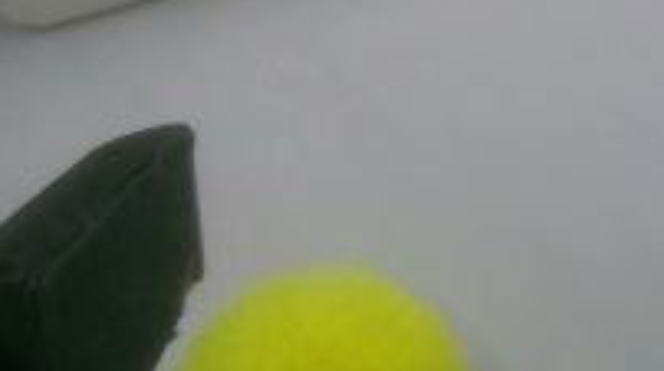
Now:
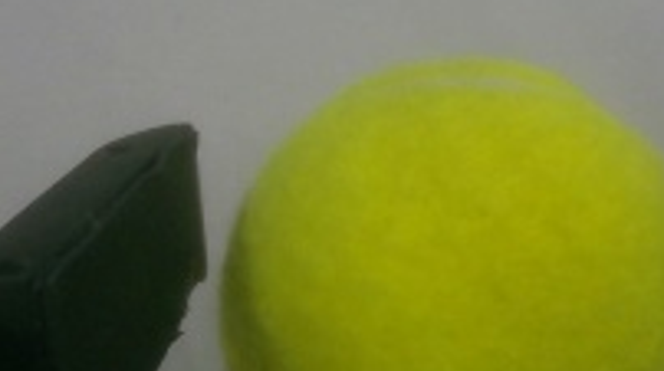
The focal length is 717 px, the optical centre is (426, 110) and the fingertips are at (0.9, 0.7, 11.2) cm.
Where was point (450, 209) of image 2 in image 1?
[294, 351]
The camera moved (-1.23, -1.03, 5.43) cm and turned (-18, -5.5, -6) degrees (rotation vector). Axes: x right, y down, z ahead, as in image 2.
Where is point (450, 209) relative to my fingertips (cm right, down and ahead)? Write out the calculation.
Match in image 1: (294, 351)
Lens distortion: small
With the camera's turn undone = (294, 351) rotated by (18, 5.5, 6) degrees = (358, 105)
Disparity in y = 105 - 209 = -104 px
Pixels from centre = 105 - 110 = -5 px
Depth = (focal length * move down - pixels from centre * move ahead) / disparity = (717 * (-1.03) - (-5) * 5.43) / (-104) = (-738.51 - (-27.15)) / (-104) = -711.36 / (-104) = 6.8 cm
Right of the camera = (x - centre x) * depth / focal length = (450 - 426) * 6.8 / 717 = 0.2 cm
Down from the camera = (y - centre y) * depth / focal length = (209 - 110) * 6.8 / 717 = 0.9 cm
From the fingertips = (right, down, depth) - fingertips = (0.2, 0.9, 6.8) - (0.9, 0.7, 11.2) = (-0.7, 0.2, -4.4) cm
Would the fingertips close on that exact spot? maybe
